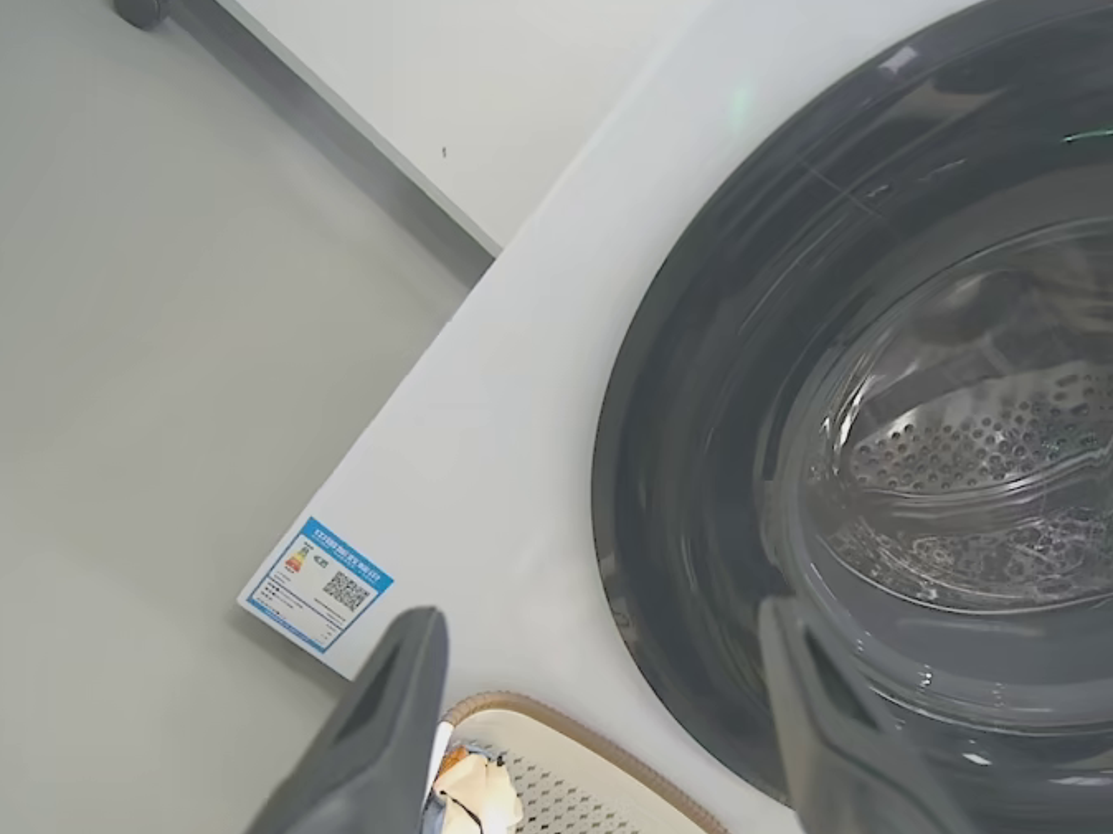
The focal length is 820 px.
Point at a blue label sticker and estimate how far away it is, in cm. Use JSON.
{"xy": [316, 590], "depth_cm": 53.3}
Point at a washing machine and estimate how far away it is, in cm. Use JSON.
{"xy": [1051, 317], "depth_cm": 39.6}
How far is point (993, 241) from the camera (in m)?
0.36
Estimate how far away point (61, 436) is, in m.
0.58
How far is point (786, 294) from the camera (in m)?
0.37
